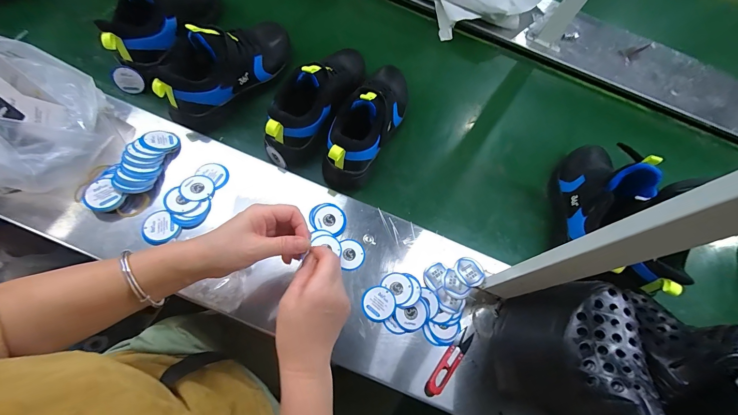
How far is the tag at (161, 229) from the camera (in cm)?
44.9
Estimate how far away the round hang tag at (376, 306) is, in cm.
46.0
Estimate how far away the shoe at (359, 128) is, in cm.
57.1
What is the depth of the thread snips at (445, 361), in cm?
44.4
